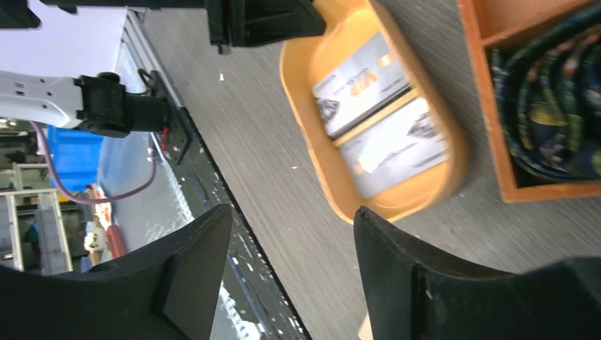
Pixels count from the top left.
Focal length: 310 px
Straight-line distance, the tray at (484,106) to the spot at (348,47), in m? A rough figure will do. Tell me briefly. Answer: I get 0.14 m.
More than 0.1 m between the camera and the tray at (484,106)? Reply YES or NO. Answer: YES
What distance separates the spot at (195,57) from the camera, in m? A rough figure will do. Tell me briefly. Answer: Maybe 0.48 m.
is the spot at (348,47) more distant from the lens than the spot at (33,253)
Reply YES or NO. Answer: NO
Ranking the spot at (429,98) and the spot at (313,92) by distance from the camera, which comes out farther? Tell me briefly. Answer: The spot at (313,92) is more distant.
Identify the one closer to the camera: the spot at (461,75) or the spot at (419,277). Tell me briefly. Answer: I'd say the spot at (419,277).
